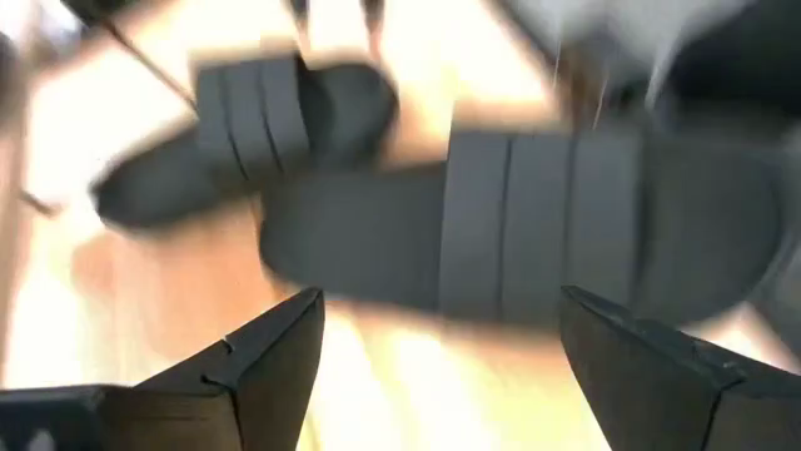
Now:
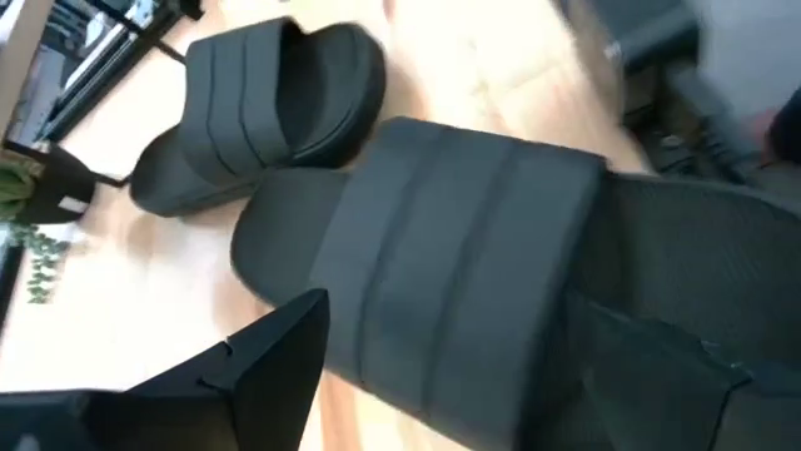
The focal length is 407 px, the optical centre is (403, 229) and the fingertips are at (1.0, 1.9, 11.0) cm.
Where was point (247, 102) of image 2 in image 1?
[268, 114]
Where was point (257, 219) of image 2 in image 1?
[282, 220]
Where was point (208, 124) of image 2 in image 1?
[226, 132]
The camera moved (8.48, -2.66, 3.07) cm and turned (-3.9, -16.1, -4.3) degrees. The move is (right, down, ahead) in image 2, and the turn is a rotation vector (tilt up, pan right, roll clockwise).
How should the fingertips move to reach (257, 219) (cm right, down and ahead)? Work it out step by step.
In image 1: (282, 220)
Lens distortion: small
With the camera's turn undone = (282, 220) rotated by (3.9, 16.1, 4.3) degrees = (401, 188)
Parallax in x = 401 - 257 = 144 px
Pixels from centre = 401 - 403 = -2 px
Depth = (focal length * move right - pixels from centre * move ahead) / parallax = (407 * 8.48 - (-2) * 3.07) / 144 = (3451.36 - (-6.14)) / 144 = 3457.5 / 144 = 24.0 cm
Right of the camera = (x - centre x) * depth / focal length = (257 - 403) * 24.0 / 407 = -8.6 cm
Down from the camera = (y - centre y) * depth / focal length = (219 - 229) * 24.0 / 407 = -0.6 cm
Offset = (right, down, depth) - fingertips = (-8.6, -0.6, 24.0) - (1.0, 1.9, 11.0) = (-9.6, -2.5, 13.0) cm
Would the fingertips close on that exact spot? no
